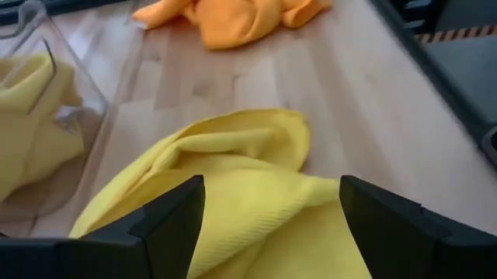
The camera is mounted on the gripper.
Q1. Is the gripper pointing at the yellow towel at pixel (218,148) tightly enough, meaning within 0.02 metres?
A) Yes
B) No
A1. B) No

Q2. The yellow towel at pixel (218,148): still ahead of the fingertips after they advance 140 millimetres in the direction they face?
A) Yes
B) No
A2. B) No

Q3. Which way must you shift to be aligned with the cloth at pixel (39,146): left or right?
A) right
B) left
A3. B) left

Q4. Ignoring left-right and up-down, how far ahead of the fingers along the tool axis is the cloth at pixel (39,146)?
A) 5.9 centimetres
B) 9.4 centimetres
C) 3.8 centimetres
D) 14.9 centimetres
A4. B) 9.4 centimetres

